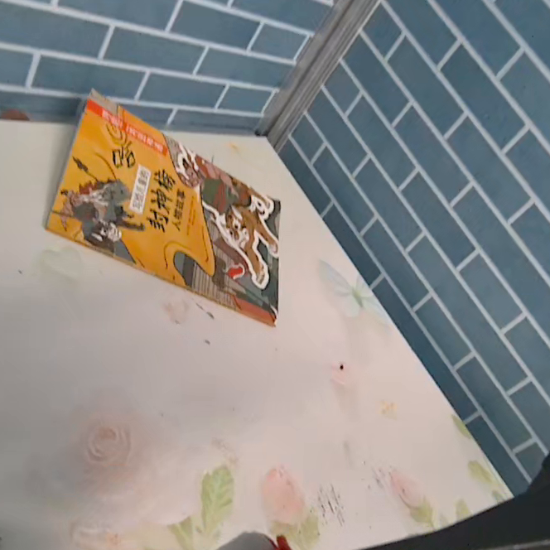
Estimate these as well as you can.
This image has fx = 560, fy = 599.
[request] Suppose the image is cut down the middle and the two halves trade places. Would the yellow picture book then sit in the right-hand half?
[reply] yes
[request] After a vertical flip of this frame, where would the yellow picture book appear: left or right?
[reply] left
